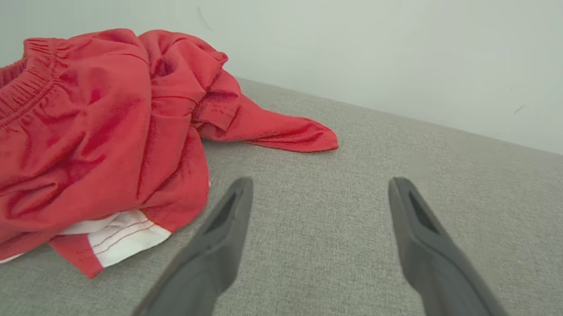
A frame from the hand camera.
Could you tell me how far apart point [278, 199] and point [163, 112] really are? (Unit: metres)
Roughly 0.099 metres.
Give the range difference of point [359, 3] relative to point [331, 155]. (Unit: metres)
Roughly 0.201 metres.
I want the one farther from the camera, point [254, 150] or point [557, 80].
Point [557, 80].
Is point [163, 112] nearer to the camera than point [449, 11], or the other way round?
Point [163, 112].
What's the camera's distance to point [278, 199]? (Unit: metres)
Roughly 0.256 metres.
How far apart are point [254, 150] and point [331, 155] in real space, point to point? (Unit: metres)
Roughly 0.069 metres.
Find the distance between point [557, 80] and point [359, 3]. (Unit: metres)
Roughly 0.351 metres.
